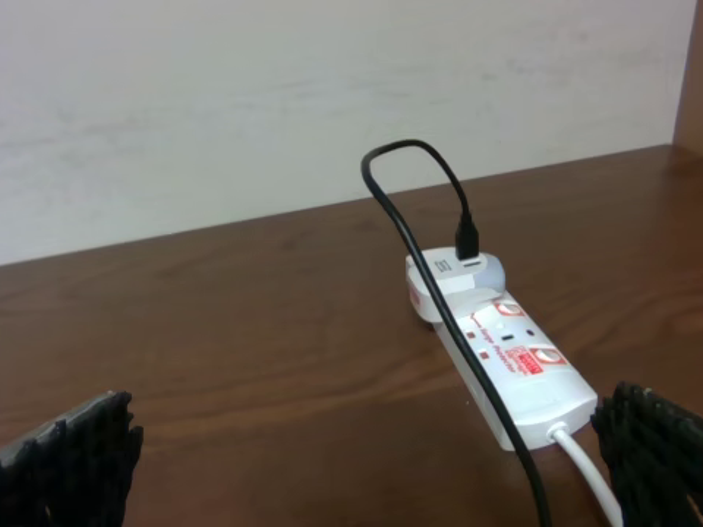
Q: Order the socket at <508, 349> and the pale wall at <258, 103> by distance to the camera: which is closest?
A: the socket
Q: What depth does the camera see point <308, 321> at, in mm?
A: 412 mm
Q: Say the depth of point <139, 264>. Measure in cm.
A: 54.7 cm
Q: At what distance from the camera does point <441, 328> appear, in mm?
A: 356 mm
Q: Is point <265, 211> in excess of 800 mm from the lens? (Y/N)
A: N
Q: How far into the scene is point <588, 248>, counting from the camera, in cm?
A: 46.3 cm
